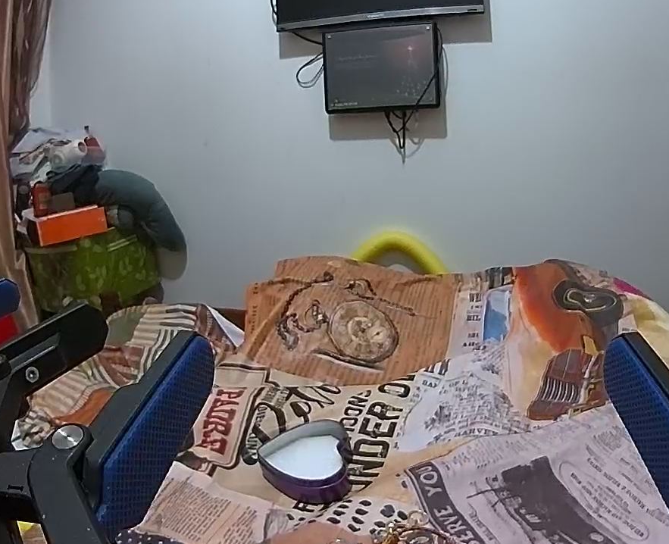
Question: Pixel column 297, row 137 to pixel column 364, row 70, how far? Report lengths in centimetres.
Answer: 36 cm

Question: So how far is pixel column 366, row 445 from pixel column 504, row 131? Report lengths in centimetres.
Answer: 127 cm

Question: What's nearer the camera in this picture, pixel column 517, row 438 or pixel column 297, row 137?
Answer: pixel column 517, row 438

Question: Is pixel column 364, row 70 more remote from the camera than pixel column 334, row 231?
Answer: no

